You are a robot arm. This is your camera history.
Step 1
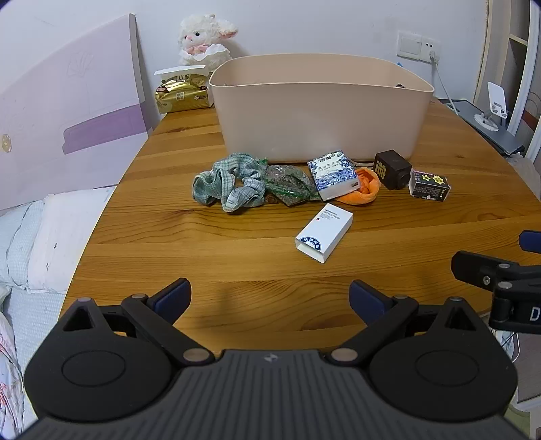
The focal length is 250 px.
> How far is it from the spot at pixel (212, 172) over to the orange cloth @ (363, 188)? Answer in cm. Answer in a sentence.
The distance separating the spot at pixel (212, 172) and the orange cloth @ (363, 188) is roughly 17.3 centimetres.
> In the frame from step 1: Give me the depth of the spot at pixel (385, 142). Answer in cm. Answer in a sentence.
From where the picture was taken, the spot at pixel (385, 142) is about 30.1 centimetres away.
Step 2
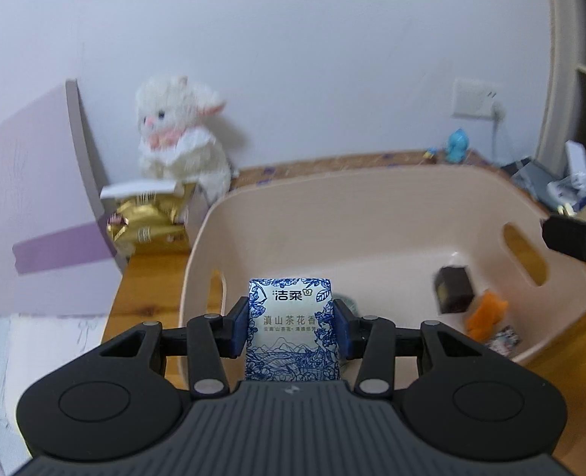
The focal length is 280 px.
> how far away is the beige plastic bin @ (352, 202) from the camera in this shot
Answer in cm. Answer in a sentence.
The distance from the camera to the beige plastic bin @ (352, 202) is 27.6 centimetres.
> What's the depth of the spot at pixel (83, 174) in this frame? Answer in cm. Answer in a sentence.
The depth of the spot at pixel (83, 174) is 42.7 centimetres.
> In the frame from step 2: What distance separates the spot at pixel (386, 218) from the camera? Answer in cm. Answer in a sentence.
The spot at pixel (386, 218) sits 29.1 centimetres from the camera.
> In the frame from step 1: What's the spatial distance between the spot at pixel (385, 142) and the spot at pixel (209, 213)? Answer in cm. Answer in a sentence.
Between the spot at pixel (385, 142) and the spot at pixel (209, 213), the distance is 24.2 centimetres.
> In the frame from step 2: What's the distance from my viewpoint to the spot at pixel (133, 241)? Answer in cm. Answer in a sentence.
Judging by eye, the spot at pixel (133, 241) is 35.9 centimetres from the camera.
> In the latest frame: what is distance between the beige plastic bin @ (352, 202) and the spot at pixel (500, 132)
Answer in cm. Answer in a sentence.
The real-world distance between the beige plastic bin @ (352, 202) and the spot at pixel (500, 132) is approximately 62.7 centimetres.
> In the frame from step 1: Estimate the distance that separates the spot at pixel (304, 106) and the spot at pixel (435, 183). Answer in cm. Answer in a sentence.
The distance from the spot at pixel (304, 106) to the spot at pixel (435, 183) is 18.8 centimetres.
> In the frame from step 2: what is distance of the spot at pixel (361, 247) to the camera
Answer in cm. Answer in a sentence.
Along the camera's viewing axis, the spot at pixel (361, 247) is 31.2 centimetres out.
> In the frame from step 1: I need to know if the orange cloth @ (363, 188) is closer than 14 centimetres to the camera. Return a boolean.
false
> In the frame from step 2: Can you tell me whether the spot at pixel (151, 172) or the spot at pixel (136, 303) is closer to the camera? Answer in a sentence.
Measured from the camera, the closer of the spot at pixel (151, 172) and the spot at pixel (136, 303) is the spot at pixel (136, 303).
